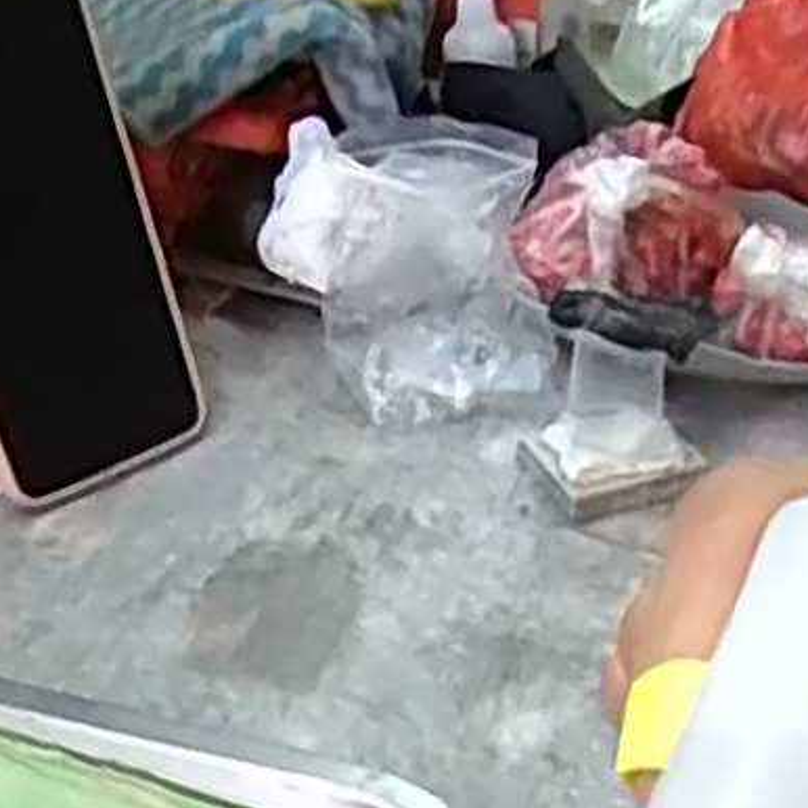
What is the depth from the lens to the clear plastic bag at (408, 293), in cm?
58.0
